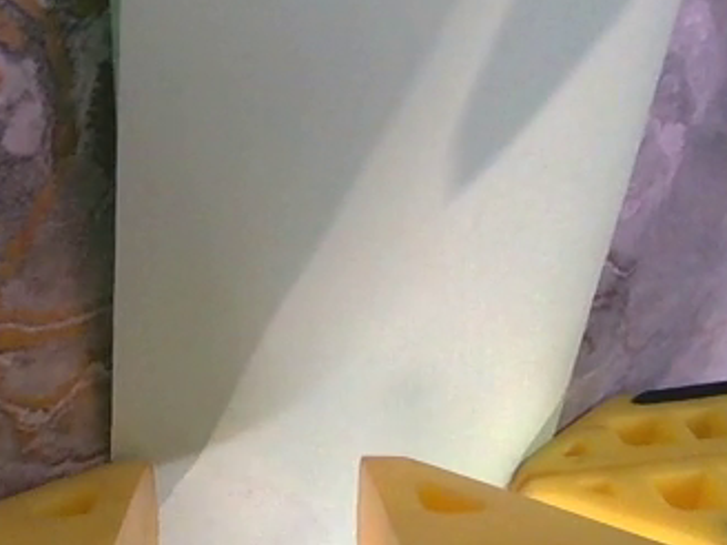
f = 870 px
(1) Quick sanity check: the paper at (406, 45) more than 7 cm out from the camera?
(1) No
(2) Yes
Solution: (2)
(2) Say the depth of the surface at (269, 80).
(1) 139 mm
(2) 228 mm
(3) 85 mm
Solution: (3)
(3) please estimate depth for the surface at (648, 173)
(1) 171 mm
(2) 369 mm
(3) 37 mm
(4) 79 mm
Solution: (1)
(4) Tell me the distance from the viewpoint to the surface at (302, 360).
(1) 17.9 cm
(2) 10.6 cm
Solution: (2)
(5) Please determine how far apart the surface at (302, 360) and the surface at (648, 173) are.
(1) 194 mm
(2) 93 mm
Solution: (2)
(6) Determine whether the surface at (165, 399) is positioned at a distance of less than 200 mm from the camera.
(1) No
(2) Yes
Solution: (2)
